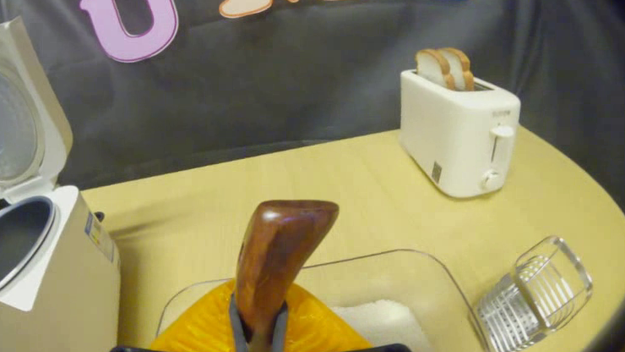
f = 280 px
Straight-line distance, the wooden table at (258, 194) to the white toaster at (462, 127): 33.0cm.
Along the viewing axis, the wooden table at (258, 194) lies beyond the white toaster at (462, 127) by 12.4cm.
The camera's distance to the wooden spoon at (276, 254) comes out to 8.5cm.
